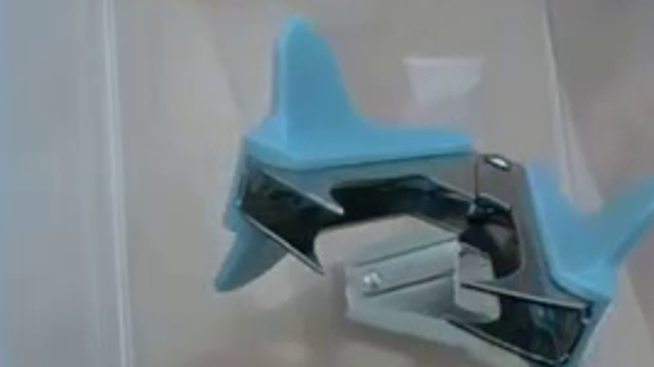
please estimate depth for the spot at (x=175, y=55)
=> about 0.215 m
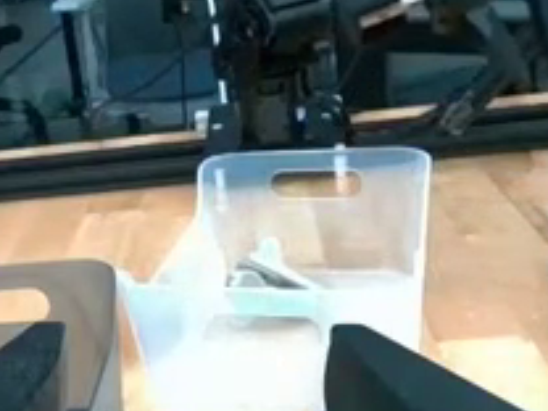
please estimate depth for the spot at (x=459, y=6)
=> about 0.558 m
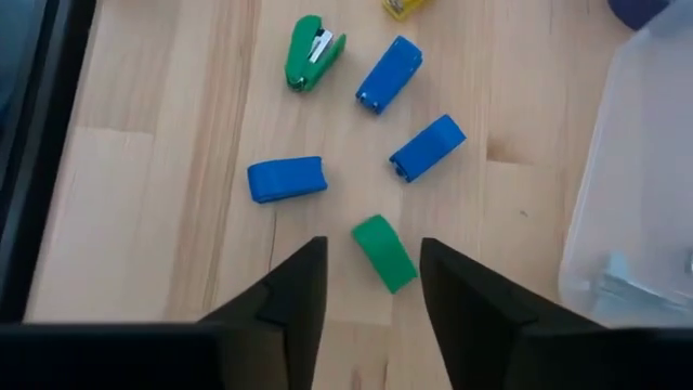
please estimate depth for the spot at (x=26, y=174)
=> about 0.185 m
